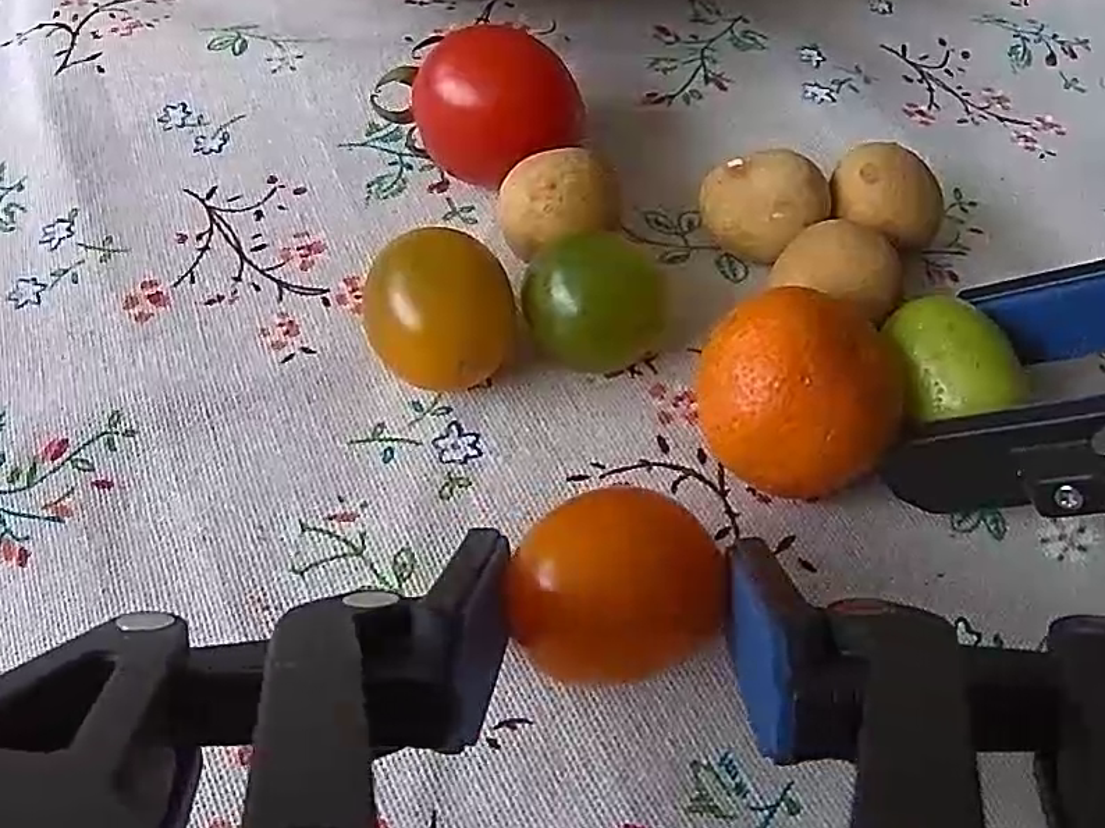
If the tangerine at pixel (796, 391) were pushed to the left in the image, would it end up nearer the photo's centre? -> yes
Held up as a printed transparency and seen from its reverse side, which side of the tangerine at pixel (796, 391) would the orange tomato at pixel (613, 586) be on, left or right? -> right
